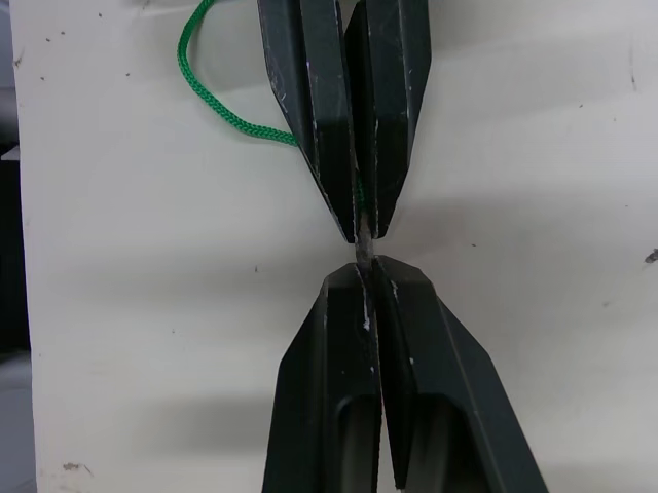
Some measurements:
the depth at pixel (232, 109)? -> 4.2 inches
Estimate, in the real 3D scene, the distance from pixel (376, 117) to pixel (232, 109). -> 1.9 inches
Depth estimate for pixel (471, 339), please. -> 2.7 inches
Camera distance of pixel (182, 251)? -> 4.2 inches
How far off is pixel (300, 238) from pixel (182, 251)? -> 1.3 inches
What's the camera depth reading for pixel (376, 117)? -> 3.1 inches
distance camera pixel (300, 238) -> 4.1 inches
